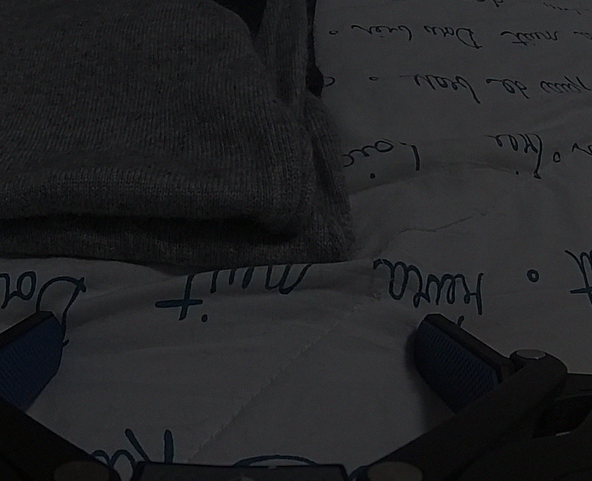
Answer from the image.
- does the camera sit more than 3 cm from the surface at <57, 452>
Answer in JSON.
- {"value": true}
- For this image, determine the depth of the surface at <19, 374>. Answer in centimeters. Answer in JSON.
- {"value_cm": 9.9}
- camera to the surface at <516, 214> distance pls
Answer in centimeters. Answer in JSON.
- {"value_cm": 18.1}
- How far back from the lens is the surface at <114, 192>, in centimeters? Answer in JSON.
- {"value_cm": 13.8}
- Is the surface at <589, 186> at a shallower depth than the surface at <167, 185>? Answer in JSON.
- {"value": false}
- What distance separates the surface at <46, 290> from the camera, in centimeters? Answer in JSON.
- {"value_cm": 14.0}
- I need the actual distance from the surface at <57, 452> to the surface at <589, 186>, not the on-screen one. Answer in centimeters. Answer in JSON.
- {"value_cm": 20.8}
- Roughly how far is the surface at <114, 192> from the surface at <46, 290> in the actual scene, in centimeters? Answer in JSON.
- {"value_cm": 3.6}
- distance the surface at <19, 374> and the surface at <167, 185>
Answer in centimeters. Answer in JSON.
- {"value_cm": 6.4}
